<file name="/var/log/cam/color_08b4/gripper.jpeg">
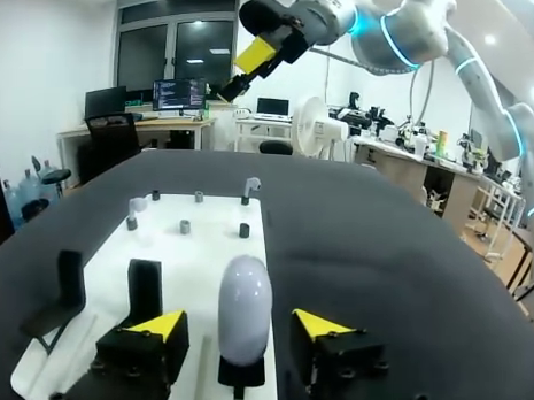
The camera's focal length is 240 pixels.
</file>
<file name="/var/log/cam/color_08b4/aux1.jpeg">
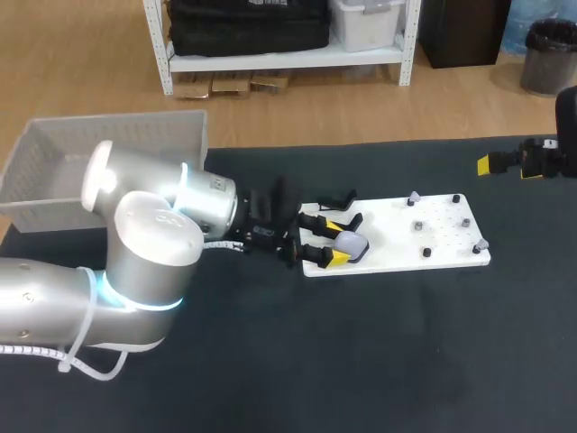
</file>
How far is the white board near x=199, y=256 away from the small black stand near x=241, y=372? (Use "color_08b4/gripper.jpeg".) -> 13 centimeters.
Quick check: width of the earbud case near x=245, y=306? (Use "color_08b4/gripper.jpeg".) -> 2 centimeters.
